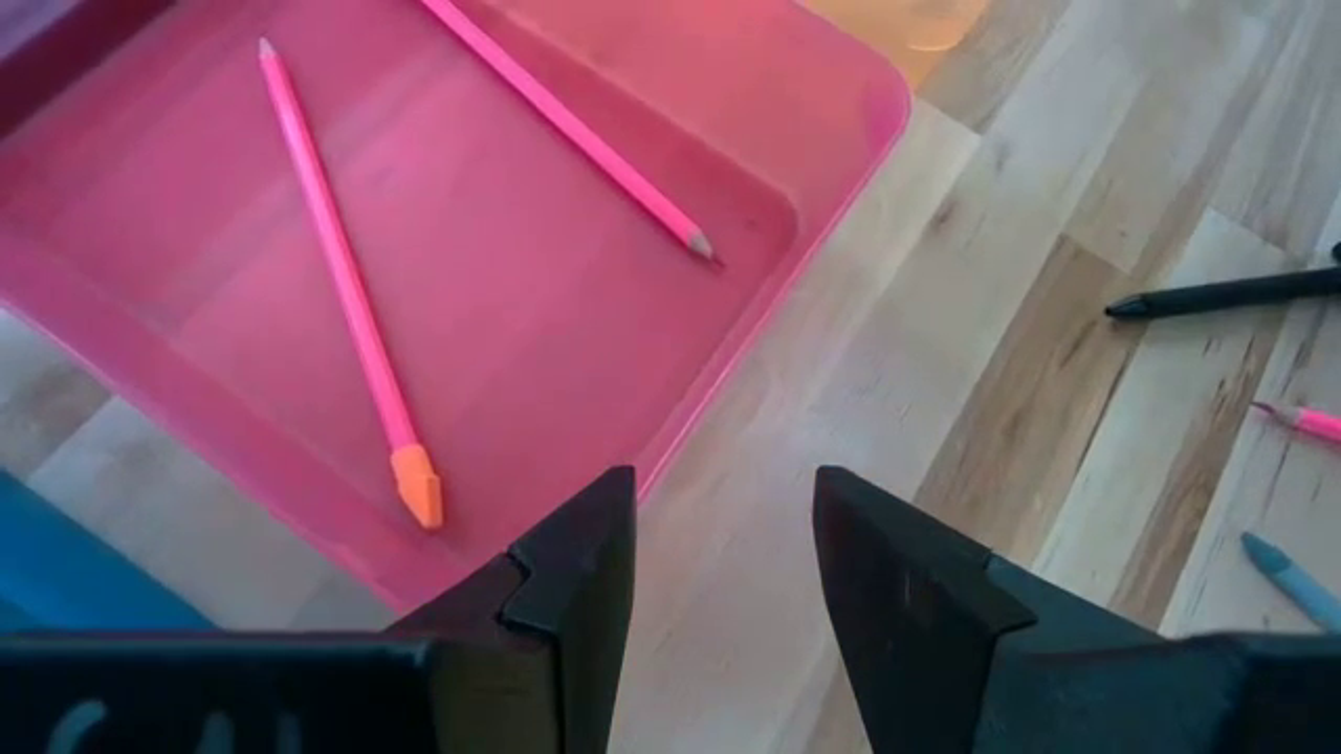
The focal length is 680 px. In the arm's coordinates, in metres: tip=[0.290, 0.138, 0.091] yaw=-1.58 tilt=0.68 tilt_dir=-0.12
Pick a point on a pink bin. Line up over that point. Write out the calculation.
Pink bin: at (482, 273)
Going straight down, the gripper lands at: (681, 554)
Offset right in the picture ≈ -0.067 m
Offset up in the picture ≈ 0.092 m
Picture right, in the arm's axes = (cos(yaw), sin(yaw)) = (cos(-1.58), sin(-1.58)) = (-0.009, -1.000)
Picture up, in the arm's axes = (-sin(yaw), cos(yaw)) = (1.000, -0.009)
Move = offset right * picture right + offset up * picture up = -0.067 * (-0.009, -1.000) + 0.092 * (1.000, -0.009) = (0.093, 0.066) m
Target = tip + move = (0.290, 0.138) + (0.093, 0.066) = (0.383, 0.204) m
Length of the move = sqrt(0.093^2 + 0.066^2) = 0.114 m
Lined up before the move (within 0.02 m)? 0.114 >= 0.02, so no
